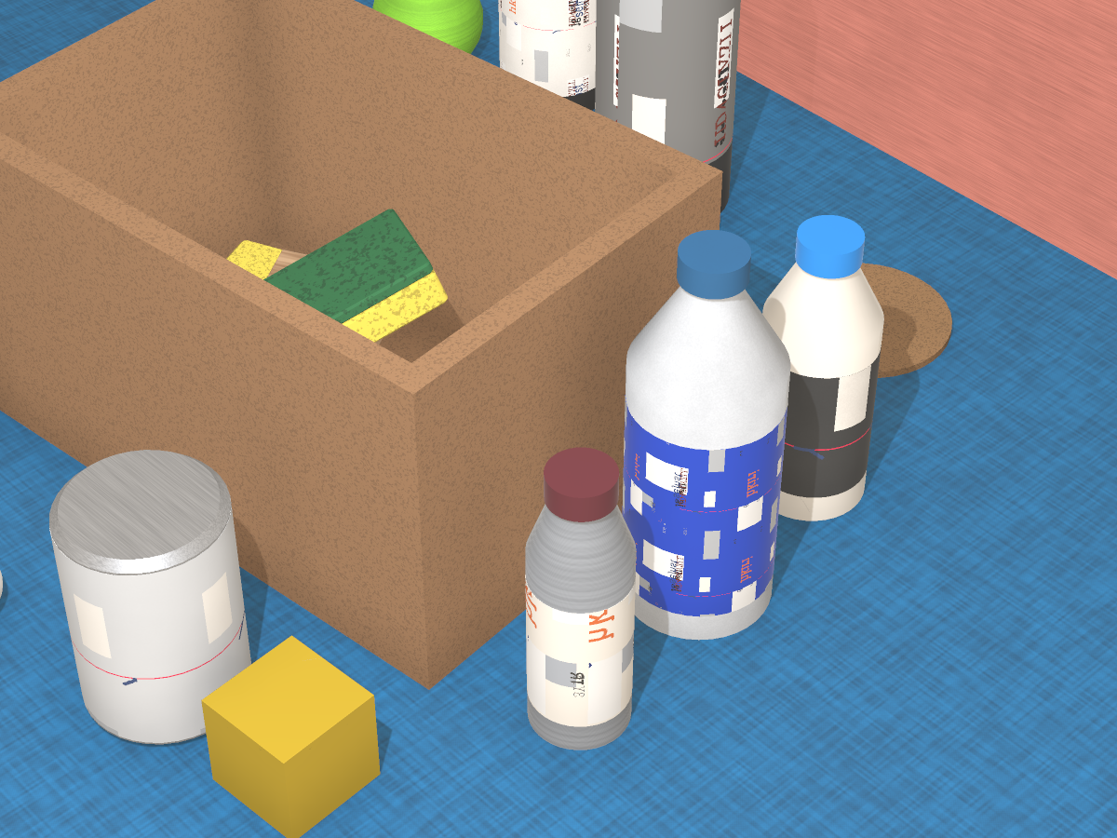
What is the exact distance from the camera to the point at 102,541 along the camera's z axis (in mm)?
931

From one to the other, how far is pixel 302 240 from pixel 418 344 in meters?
0.100

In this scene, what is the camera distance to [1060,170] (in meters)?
1.454

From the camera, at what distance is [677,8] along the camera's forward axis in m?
1.184

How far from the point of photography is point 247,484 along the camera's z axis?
3.389 ft

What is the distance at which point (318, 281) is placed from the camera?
1.084 metres

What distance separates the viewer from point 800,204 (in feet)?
4.251

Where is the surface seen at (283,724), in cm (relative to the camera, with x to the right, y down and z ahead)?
(-11.1, 12.4, 93.7)

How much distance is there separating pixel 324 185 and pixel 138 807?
1.228ft

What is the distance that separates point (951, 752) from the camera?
0.991 m

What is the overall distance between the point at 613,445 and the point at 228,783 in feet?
0.759

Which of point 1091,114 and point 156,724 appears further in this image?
point 1091,114

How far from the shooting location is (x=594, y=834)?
958mm

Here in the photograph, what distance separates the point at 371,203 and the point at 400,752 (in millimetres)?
321

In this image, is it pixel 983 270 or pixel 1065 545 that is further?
pixel 983 270

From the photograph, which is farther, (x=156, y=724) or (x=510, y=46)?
(x=510, y=46)

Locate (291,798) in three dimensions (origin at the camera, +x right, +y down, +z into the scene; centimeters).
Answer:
(-10.8, 15.4, 93.8)

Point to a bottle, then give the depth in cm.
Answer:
[580,604], 93.5 cm
